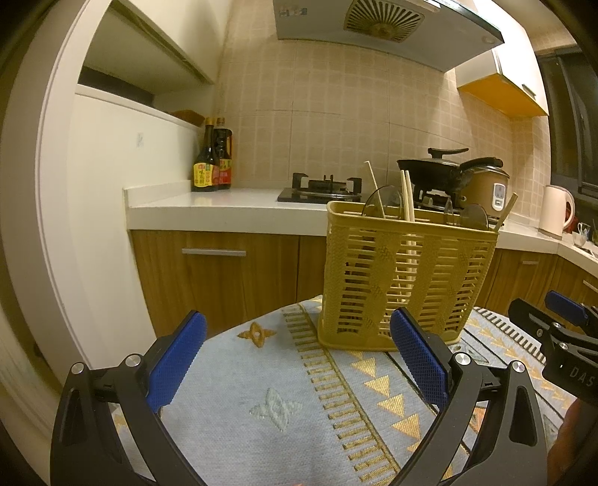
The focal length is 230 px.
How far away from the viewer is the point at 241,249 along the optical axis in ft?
1.438

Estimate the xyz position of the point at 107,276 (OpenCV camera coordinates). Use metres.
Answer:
(-0.388, 0.056, 0.340)

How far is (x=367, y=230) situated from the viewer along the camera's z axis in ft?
0.584

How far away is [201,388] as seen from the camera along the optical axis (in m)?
0.164

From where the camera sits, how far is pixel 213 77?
0.744 m

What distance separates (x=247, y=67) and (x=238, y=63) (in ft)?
0.169

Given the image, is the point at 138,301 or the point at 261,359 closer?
the point at 261,359

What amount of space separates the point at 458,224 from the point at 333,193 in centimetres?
45.5

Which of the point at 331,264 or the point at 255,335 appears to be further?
the point at 255,335

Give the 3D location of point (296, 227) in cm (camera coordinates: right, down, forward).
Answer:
(-0.5, -3.9, 41.6)

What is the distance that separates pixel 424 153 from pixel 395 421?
1102 millimetres

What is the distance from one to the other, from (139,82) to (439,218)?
1.104m

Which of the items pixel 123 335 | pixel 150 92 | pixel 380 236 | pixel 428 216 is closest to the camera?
pixel 380 236

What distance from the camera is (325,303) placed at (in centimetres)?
21.5

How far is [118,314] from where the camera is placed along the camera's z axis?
0.371m

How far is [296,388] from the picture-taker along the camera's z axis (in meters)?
0.176

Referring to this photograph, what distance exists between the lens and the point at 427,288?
0.624 ft
